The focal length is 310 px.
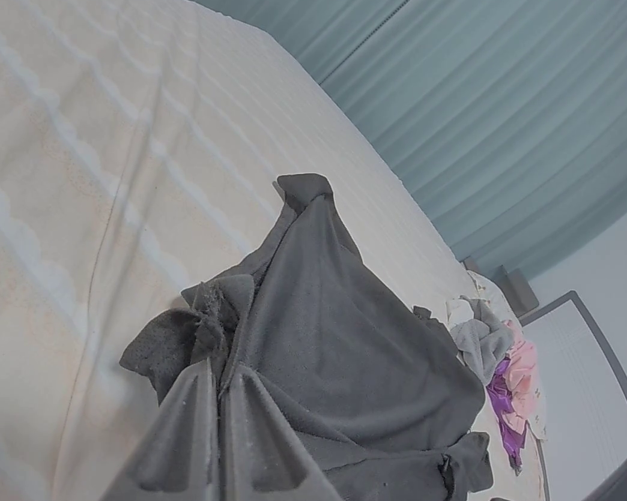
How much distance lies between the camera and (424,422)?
363 millimetres

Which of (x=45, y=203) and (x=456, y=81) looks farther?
(x=456, y=81)

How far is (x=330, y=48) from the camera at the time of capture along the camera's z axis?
142.8 centimetres

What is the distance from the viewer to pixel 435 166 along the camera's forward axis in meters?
1.66

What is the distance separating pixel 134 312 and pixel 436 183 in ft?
5.83

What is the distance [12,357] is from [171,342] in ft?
0.24

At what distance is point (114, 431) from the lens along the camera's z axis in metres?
0.11

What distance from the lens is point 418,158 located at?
164.8 cm

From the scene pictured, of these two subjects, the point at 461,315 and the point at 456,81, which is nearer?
the point at 461,315

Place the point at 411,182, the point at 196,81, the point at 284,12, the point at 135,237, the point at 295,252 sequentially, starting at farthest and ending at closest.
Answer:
the point at 411,182 → the point at 284,12 → the point at 196,81 → the point at 295,252 → the point at 135,237

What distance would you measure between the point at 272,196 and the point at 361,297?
158 mm

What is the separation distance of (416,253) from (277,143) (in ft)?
1.63

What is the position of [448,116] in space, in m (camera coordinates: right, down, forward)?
(0.723, -0.652, 1.517)

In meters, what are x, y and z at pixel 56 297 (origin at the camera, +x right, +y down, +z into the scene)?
(-0.121, 0.027, 0.116)

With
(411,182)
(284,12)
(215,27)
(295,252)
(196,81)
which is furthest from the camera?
(411,182)

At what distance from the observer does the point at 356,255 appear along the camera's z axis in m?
0.41

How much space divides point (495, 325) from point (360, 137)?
0.82 m

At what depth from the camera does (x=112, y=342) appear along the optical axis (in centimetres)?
13.2

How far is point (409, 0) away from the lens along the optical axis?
49.55 inches

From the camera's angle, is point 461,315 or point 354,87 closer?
point 461,315

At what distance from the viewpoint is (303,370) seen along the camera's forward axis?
23.3 centimetres

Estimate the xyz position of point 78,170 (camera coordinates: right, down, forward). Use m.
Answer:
(-0.145, -0.049, 0.154)

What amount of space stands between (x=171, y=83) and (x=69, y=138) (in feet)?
0.60
